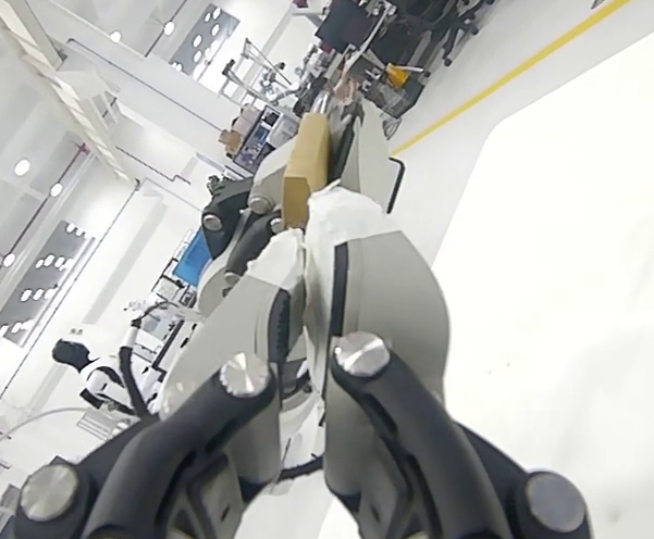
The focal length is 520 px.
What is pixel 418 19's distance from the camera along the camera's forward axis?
5230 mm

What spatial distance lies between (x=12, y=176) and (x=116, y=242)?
159.6cm

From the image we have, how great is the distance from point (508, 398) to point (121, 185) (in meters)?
7.507

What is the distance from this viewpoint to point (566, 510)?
85mm

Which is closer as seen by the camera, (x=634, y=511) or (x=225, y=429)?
(x=225, y=429)

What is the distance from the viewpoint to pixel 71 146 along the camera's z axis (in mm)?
6884

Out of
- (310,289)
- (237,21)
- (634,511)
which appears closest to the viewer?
(310,289)

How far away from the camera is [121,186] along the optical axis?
7.151 metres

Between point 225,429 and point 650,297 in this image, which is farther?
point 650,297

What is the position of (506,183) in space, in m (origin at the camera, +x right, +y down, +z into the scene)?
(0.207, -0.106, 0.633)

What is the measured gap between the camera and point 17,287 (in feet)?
22.436

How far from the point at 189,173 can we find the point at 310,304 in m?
6.832

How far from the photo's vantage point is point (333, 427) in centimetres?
10.2

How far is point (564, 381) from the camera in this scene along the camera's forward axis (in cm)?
39.5

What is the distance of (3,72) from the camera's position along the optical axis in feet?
17.759

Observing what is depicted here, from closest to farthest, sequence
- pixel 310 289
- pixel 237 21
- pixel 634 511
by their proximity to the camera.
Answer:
pixel 310 289, pixel 634 511, pixel 237 21

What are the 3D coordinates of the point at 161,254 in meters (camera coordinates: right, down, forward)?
(-2.279, -0.251, 7.046)

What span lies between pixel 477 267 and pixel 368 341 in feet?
1.697

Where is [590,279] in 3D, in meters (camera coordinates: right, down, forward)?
(0.198, 0.005, 0.421)

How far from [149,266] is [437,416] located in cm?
735.3

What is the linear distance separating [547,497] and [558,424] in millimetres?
326

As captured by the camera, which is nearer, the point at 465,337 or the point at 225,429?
the point at 225,429

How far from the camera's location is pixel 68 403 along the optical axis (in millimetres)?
6537
